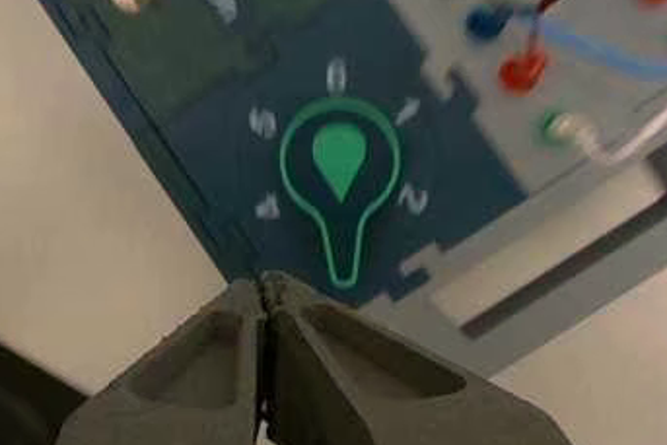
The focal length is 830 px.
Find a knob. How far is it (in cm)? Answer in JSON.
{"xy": [339, 185], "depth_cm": 28.7}
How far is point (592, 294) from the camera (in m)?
0.29
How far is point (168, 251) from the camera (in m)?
0.40
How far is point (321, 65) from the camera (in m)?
0.31
